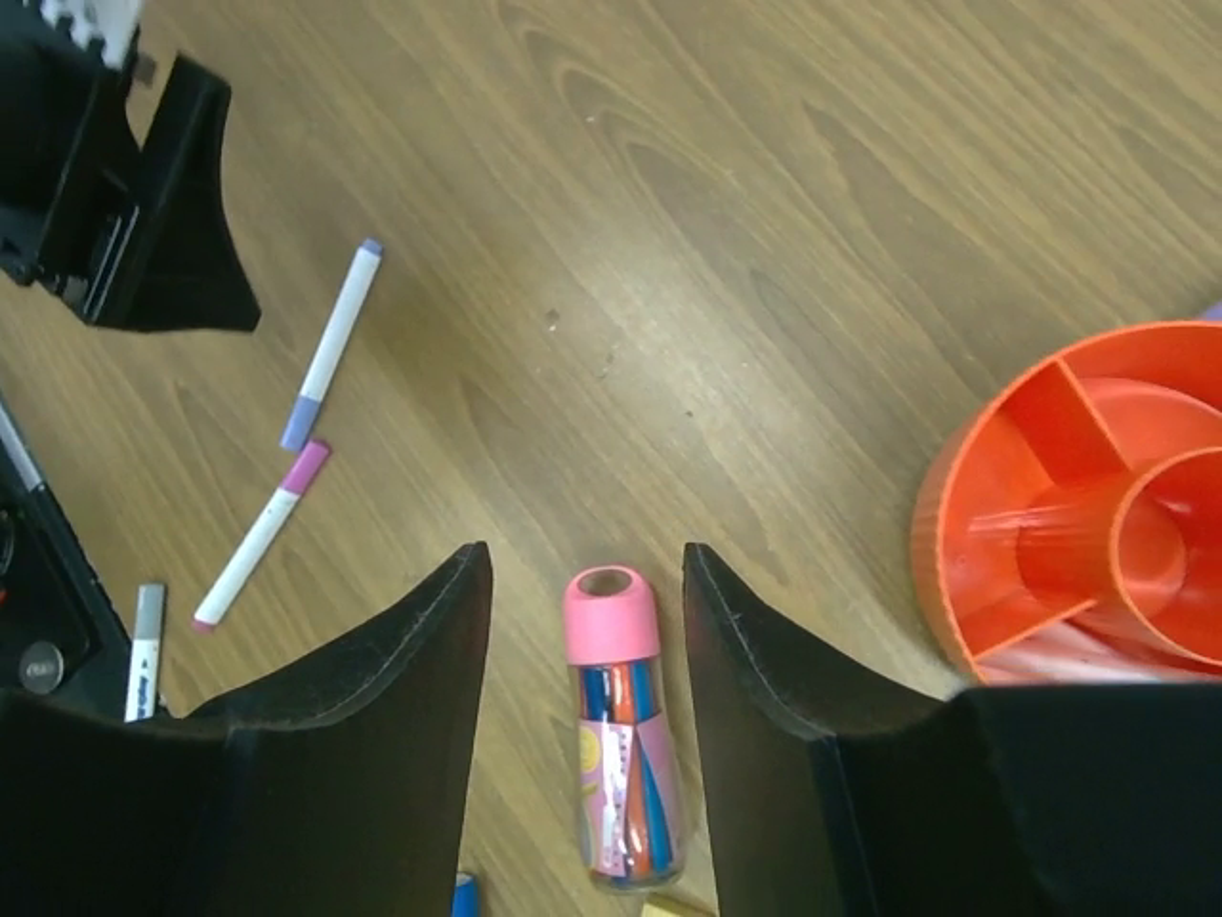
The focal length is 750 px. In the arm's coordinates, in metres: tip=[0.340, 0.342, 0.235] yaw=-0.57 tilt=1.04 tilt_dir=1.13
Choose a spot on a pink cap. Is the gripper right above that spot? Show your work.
Pink cap: at (608, 600)
Where the gripper would land: (702, 570)
Gap right in the picture ≈ -0.037 m
Gap up in the picture ≈ -0.013 m
Picture right, in the arm's axes = (cos(yaw), sin(yaw)) = (cos(-0.57), sin(-0.57)) = (0.842, -0.540)
Picture up, in the arm's axes = (-sin(yaw), cos(yaw)) = (0.540, 0.842)
Move = gap right × picture right + gap up × picture up = -0.037 × (0.842, -0.540) + (-0.013) × (0.540, 0.842) = (-0.038, 0.009) m
Target = tip + move = (0.340, 0.342) + (-0.038, 0.009) = (0.302, 0.351) m
Length of the move = √((-0.038)² + 0.009²) = 0.039 m
Lined up (within 0.02 m)? 0.039 ≥ 0.02, so no
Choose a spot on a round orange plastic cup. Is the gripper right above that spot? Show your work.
Round orange plastic cup: at (1066, 520)
Where the gripper would land: (702, 570)
Gap right in the picture ≈ 0.134 m
Gap up in the picture ≈ 0.013 m
Picture right, in the arm's axes = (cos(yaw), sin(yaw)) = (cos(-0.57), sin(-0.57)) = (0.842, -0.540)
Picture up, in the arm's axes = (-sin(yaw), cos(yaw)) = (0.540, 0.842)
Move = gap right × picture right + gap up × picture up = 0.134 × (0.842, -0.540) + 0.013 × (0.540, 0.842) = (0.120, -0.061) m
Target = tip + move = (0.340, 0.342) + (0.120, -0.061) = (0.460, 0.281) m
Length of the move = √(0.120² + (-0.061)²) = 0.135 m
Lined up (within 0.02 m)? 0.135 ≥ 0.02, so no
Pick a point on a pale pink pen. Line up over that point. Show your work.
Pale pink pen: at (302, 472)
Where the gripper would land: (702, 570)
Gap right in the picture ≈ -0.212 m
Gap up in the picture ≈ 0.055 m
Picture right, in the arm's axes = (cos(yaw), sin(yaw)) = (cos(-0.57), sin(-0.57)) = (0.842, -0.540)
Picture up, in the arm's axes = (-sin(yaw), cos(yaw)) = (0.540, 0.842)
Move = gap right × picture right + gap up × picture up = -0.212 × (0.842, -0.540) + 0.055 × (0.540, 0.842) = (-0.149, 0.161) m
Target = tip + move = (0.340, 0.342) + (-0.149, 0.161) = (0.191, 0.503) m
Length of the move = √((-0.149)² + 0.161²) = 0.219 m
Lined up before the move (within 0.02 m)? 0.219 ≥ 0.02, so no
